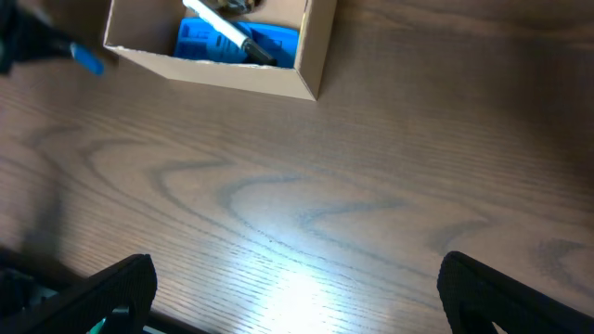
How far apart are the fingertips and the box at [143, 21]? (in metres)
0.330 m

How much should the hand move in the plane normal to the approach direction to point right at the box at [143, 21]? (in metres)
left by 0.161 m, up by 0.079 m

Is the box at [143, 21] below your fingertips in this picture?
no

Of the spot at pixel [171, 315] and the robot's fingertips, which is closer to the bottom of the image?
the spot at pixel [171, 315]

